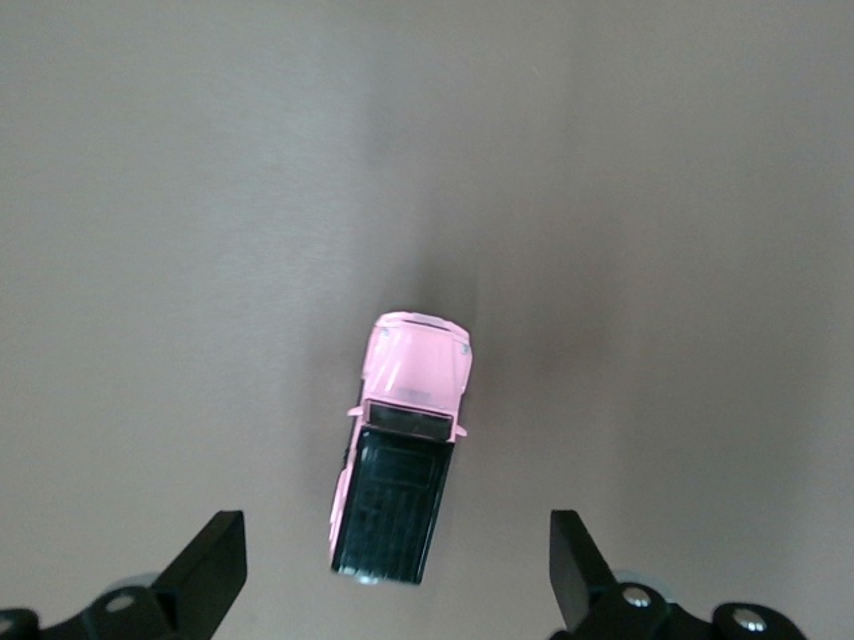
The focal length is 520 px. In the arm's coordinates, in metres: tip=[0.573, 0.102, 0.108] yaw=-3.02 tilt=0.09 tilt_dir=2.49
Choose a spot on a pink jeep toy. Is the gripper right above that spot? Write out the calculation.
Pink jeep toy: at (407, 430)
Spot straight below the gripper: (398, 449)
Offset right in the picture ≈ 0.004 m
Offset up in the picture ≈ 0.008 m
Picture right, in the arm's axes = (cos(yaw), sin(yaw)) = (cos(-3.02), sin(-3.02)) = (-0.993, -0.121)
Picture up, in the arm's axes = (-sin(yaw), cos(yaw)) = (0.121, -0.993)
Move = offset right × picture right + offset up × picture up = 0.004 × (-0.993, -0.121) + 0.008 × (0.121, -0.993) = (-0.003, -0.008) m
New position = tip + move = (0.573, 0.102) + (-0.003, -0.008) = (0.570, 0.094) m
Length of the move = √((-0.003)² + (-0.008)²) = 0.009 m
Lined up (within 0.02 m)? 0.009 < 0.02, so yes
